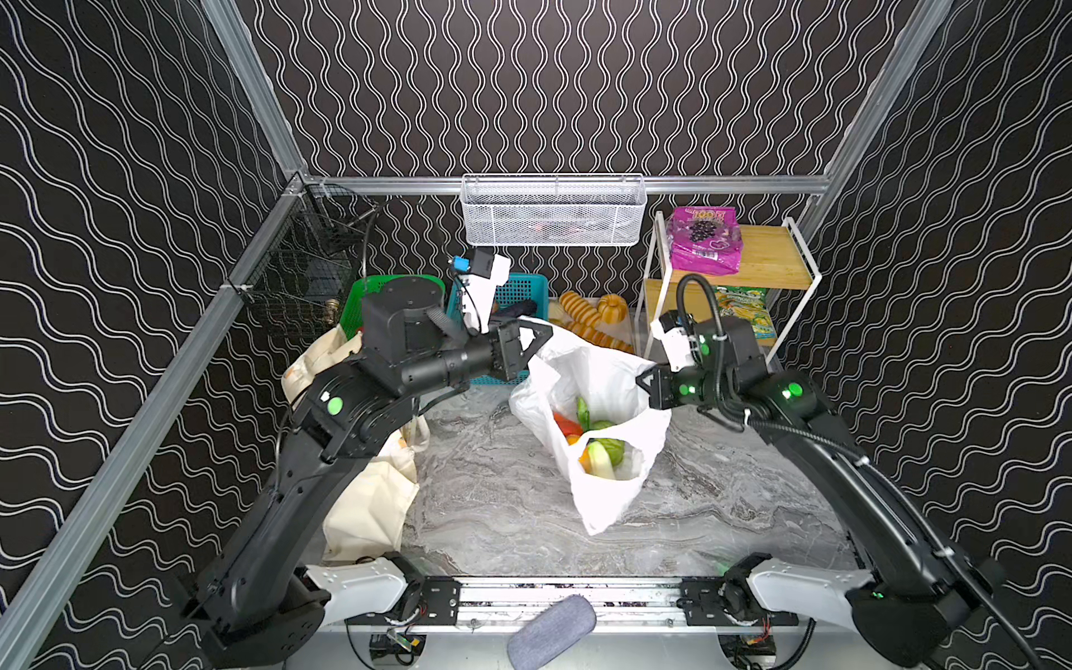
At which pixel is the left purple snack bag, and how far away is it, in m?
(708, 241), 0.816 m
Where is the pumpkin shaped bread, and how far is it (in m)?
(613, 308), 1.180 m
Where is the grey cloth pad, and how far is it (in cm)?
(570, 618), 71.9 cm
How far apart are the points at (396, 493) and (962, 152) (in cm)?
104.1
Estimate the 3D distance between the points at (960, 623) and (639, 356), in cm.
43.0
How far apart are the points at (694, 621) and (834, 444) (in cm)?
48.8
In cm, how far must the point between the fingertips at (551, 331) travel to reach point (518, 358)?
6.6
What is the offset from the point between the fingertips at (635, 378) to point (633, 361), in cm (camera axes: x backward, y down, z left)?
6.2, -3.1, 1.6
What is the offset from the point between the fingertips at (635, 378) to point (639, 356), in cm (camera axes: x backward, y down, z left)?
6.6, -3.9, 0.9
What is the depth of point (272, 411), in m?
0.859
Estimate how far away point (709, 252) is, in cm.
79.8
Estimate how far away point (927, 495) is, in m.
0.708
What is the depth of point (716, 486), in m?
0.901
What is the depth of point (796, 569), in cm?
59.2
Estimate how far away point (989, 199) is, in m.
0.611
